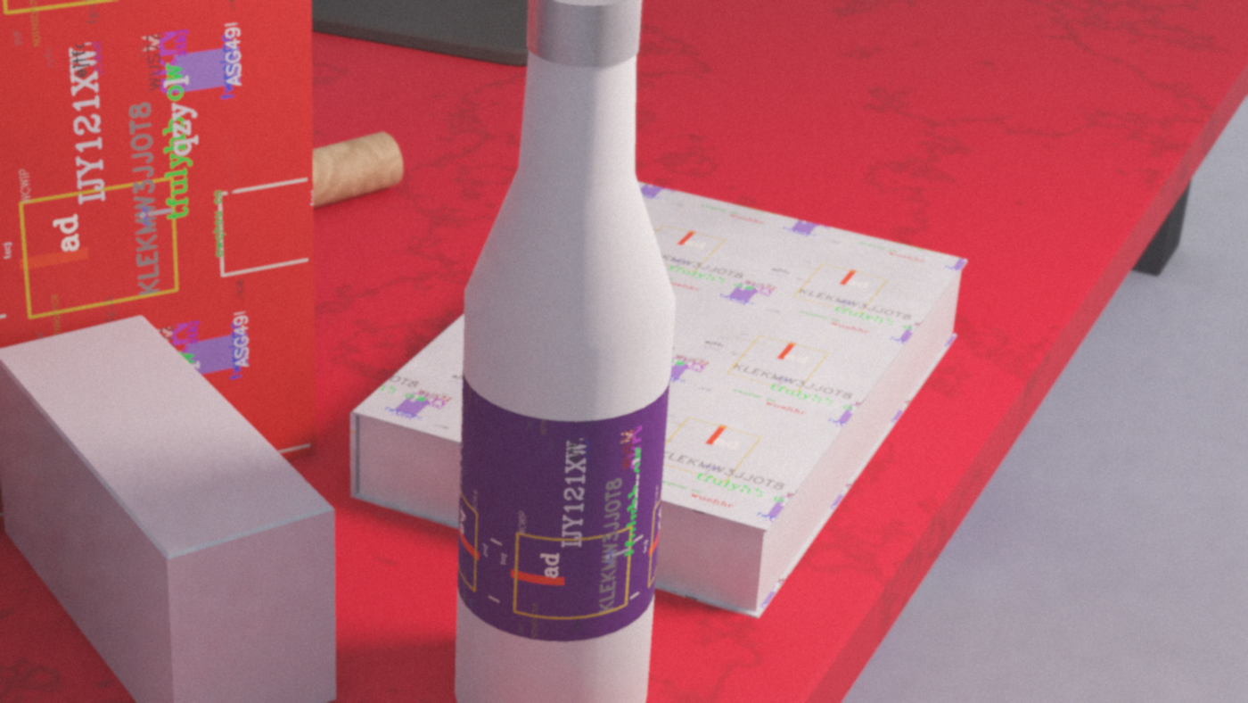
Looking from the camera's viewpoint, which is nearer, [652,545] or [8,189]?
[652,545]

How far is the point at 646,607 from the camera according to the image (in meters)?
0.688

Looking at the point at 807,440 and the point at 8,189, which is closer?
the point at 8,189

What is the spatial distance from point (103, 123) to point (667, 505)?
0.721 feet

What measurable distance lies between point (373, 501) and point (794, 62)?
0.477 m

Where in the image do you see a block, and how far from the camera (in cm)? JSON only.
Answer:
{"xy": [166, 522], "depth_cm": 66.0}

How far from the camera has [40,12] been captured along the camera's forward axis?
70.5 centimetres

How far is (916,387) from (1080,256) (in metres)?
0.155

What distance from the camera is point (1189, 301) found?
259.7 centimetres

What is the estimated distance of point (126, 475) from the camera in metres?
0.680

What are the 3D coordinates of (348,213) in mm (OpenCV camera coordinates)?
(-121, -61, 1010)

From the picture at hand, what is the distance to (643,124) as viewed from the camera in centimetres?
111.6

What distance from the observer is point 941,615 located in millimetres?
2028

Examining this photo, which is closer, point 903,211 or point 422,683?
point 422,683

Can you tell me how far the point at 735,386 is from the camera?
822 millimetres

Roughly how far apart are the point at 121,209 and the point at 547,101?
0.201 meters

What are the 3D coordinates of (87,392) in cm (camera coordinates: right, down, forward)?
(-16.9, 1.3, 72.2)

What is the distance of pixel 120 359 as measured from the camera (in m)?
0.741
